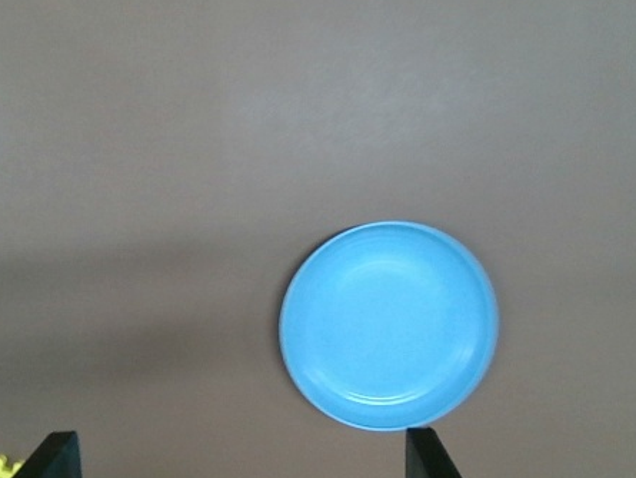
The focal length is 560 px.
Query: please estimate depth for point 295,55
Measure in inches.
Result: About 19.5in
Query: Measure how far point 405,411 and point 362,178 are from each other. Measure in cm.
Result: About 22.5cm
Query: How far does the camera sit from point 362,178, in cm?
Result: About 51.4cm
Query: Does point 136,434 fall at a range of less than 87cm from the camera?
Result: Yes
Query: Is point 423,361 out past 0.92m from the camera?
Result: No
